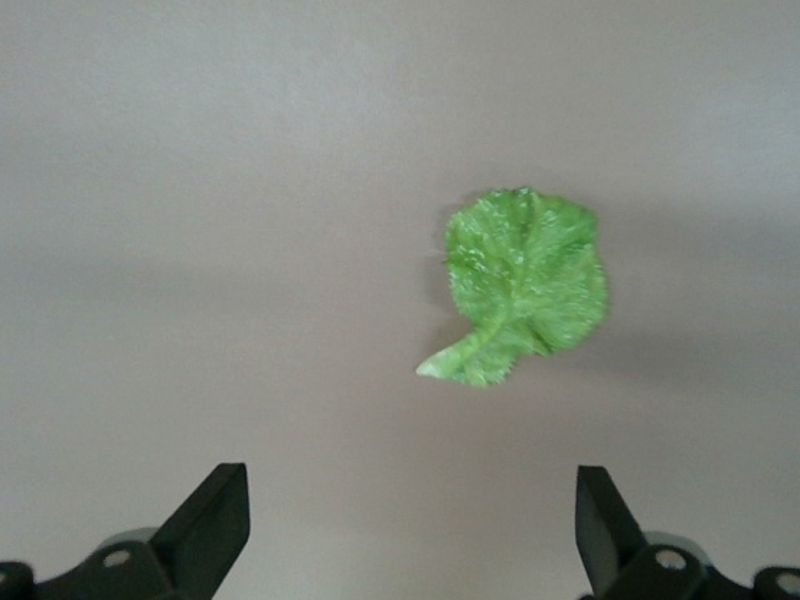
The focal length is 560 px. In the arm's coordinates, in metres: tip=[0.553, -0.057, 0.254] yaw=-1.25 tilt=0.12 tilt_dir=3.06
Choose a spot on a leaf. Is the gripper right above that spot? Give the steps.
Leaf: at (526, 280)
Where the gripper would land: (450, 298)
Offset right in the image ≈ 0.056 m
Offset up in the image ≈ 0.015 m
Image right, in the arm's axes = (cos(yaw), sin(yaw)) = (cos(-1.25), sin(-1.25)) = (0.315, -0.949)
Image up, in the arm's axes = (-sin(yaw), cos(yaw)) = (0.949, 0.315)
Move = offset right * image right + offset up * image up = 0.056 * (0.315, -0.949) + 0.015 * (0.949, 0.315) = (0.032, -0.048) m
Target = tip + move = (0.553, -0.057) + (0.032, -0.048) = (0.585, -0.105) m
Length of the move = sqrt(0.032^2 + (-0.048)^2) = 0.058 m
Lined up (within 0.02 m)? 0.058 >= 0.02, so no
